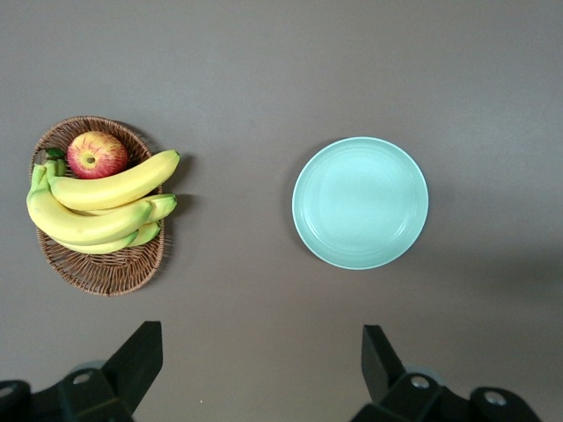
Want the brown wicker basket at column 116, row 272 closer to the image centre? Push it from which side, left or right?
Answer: left
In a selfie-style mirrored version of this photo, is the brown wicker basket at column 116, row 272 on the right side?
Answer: yes
